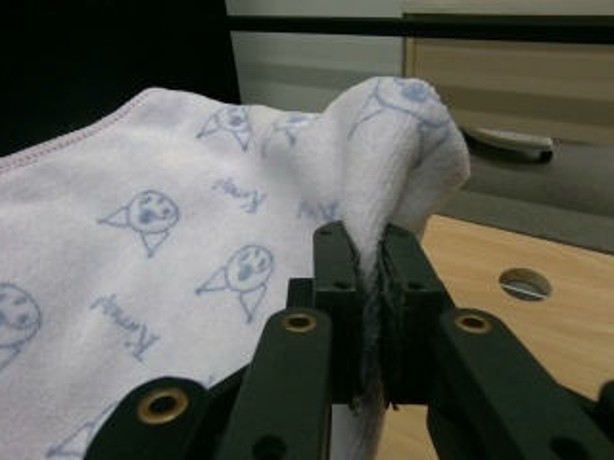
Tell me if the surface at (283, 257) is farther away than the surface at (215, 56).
No
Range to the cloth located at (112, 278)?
13 cm
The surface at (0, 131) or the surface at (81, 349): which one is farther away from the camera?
The surface at (0, 131)
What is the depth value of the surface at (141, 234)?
14 cm
